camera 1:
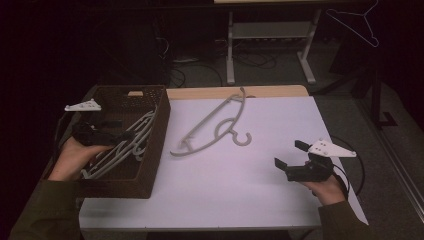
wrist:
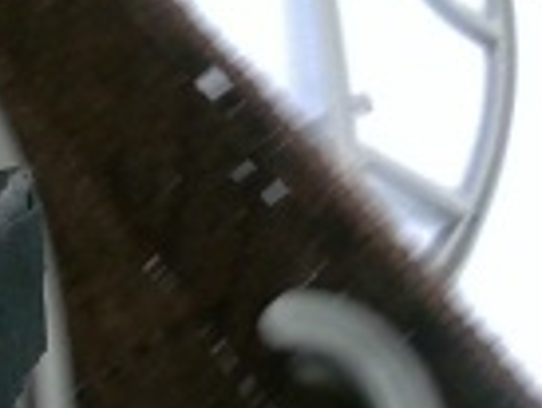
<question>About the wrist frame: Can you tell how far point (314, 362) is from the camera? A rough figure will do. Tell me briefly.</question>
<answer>19cm from the camera.</answer>
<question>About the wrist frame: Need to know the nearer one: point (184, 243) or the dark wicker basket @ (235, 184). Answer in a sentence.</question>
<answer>The dark wicker basket @ (235, 184) is closer to the camera.</answer>
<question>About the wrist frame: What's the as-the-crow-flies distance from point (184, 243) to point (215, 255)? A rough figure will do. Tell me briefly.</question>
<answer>2cm</answer>
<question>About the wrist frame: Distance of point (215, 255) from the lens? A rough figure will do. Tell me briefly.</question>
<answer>24cm from the camera.</answer>
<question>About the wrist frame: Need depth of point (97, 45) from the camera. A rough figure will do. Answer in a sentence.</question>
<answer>Point (97, 45) sits about 24cm away.</answer>
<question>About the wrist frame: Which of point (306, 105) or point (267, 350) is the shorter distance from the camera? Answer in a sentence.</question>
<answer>That would be point (267, 350).</answer>
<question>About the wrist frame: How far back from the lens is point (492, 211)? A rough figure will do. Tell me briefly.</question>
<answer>Close to 34cm.</answer>
